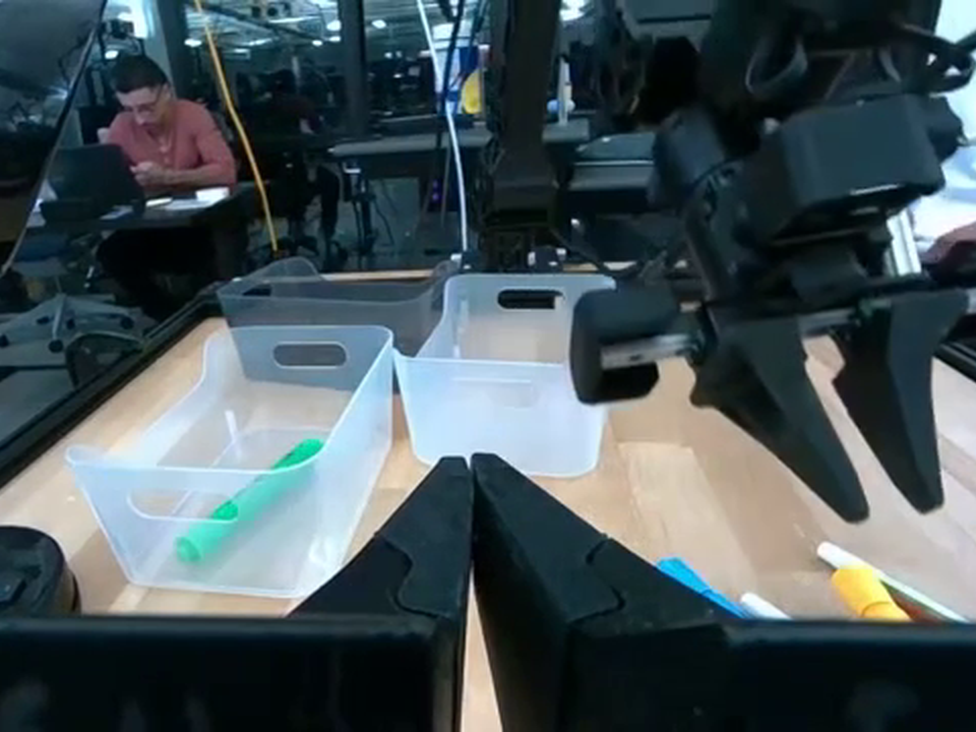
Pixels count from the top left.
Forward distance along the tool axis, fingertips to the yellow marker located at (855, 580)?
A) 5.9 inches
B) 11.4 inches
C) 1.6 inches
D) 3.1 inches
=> A) 5.9 inches
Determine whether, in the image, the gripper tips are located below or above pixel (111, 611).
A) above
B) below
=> A) above
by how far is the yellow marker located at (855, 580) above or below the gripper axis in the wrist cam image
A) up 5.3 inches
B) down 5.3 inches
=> B) down 5.3 inches
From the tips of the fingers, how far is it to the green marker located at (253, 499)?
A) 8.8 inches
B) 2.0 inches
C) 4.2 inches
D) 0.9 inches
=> A) 8.8 inches
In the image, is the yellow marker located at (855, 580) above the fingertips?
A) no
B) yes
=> A) no
